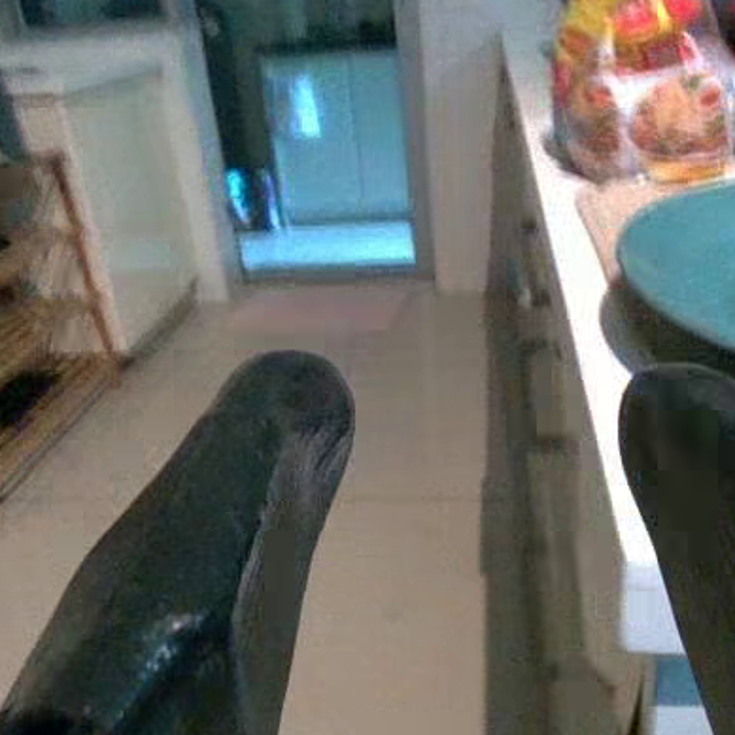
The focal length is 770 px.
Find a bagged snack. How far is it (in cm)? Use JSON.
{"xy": [649, 84], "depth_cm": 49.8}
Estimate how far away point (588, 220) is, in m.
0.436
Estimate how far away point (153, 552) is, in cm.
6.3
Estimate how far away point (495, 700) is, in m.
1.001
